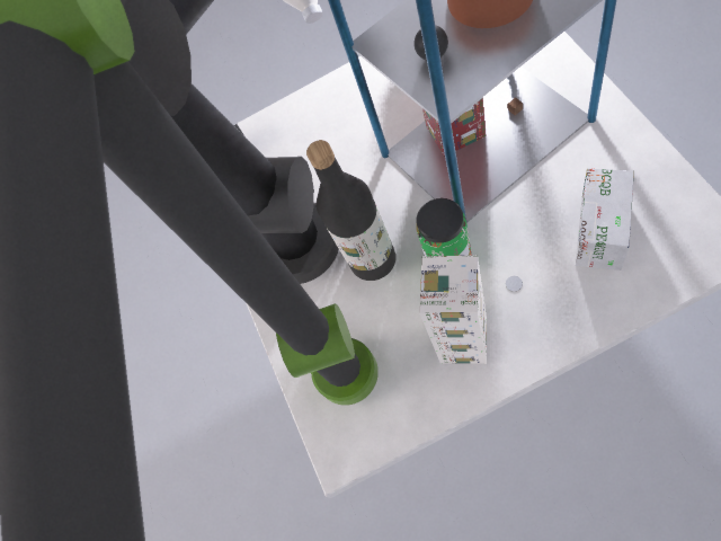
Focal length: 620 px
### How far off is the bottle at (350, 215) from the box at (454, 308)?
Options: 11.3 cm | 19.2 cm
19.2 cm

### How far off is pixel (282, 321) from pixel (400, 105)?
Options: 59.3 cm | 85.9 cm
59.3 cm

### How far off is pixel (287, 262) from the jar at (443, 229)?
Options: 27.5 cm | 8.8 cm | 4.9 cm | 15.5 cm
27.5 cm

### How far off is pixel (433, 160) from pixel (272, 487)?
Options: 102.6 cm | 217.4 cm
102.6 cm

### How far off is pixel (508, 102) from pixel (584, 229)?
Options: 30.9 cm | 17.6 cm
30.9 cm

